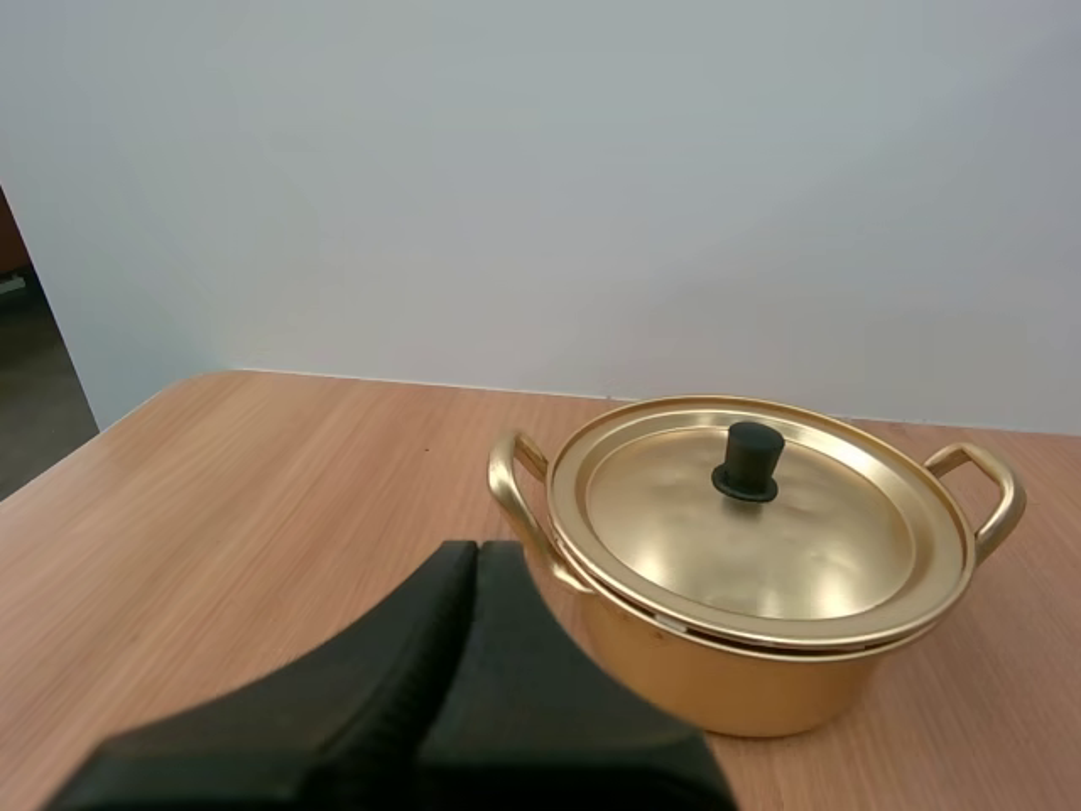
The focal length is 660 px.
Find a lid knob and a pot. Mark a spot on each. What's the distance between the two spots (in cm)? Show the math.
Lid knob: pixel (745, 477), depth ≈ 25.9 cm
Pot: pixel (752, 549), depth ≈ 23.8 cm
Offset in the image plane ≈ 2.4 cm
Depth offset = 25.9 - 23.8 = 2.1 cm
Straight-line distance = √(offset in the image plane² + depth offset²) = √(2.4² + 2.1²) = 3.2 cm
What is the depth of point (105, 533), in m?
0.344
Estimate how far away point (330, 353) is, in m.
0.512
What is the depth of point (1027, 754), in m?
0.248
